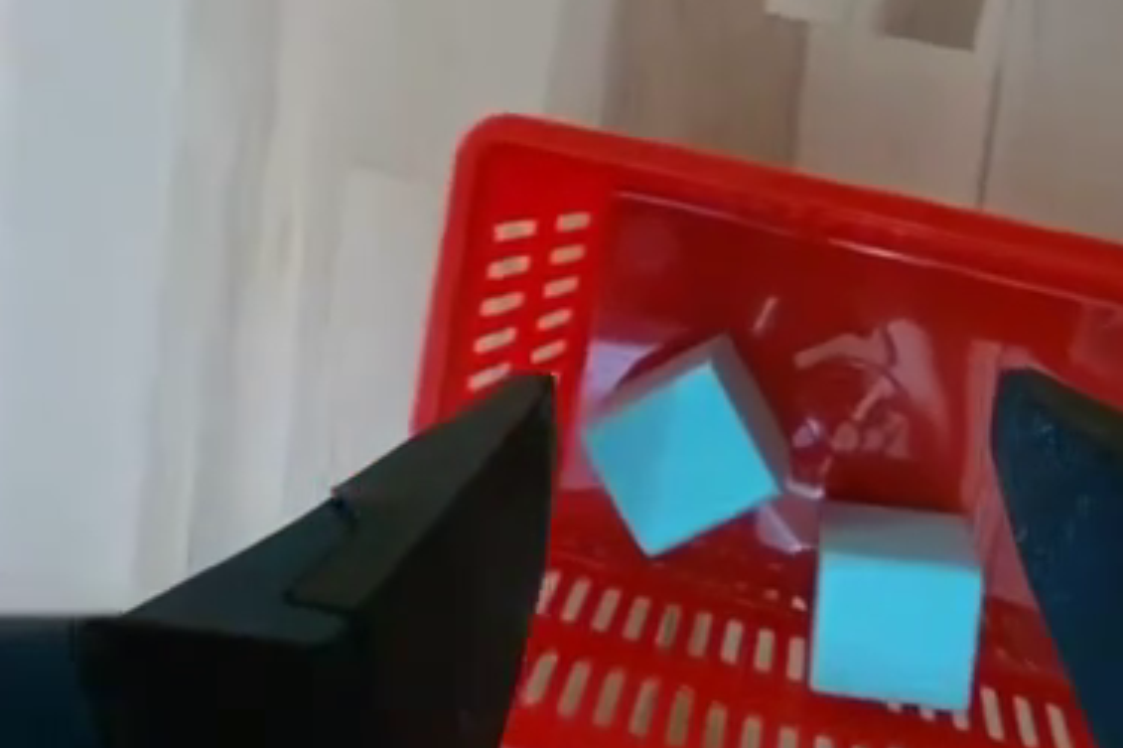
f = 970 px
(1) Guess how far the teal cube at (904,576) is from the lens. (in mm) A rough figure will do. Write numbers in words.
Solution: One hundred eighty-six millimetres
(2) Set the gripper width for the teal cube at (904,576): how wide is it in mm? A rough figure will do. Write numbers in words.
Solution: Thirty-one millimetres
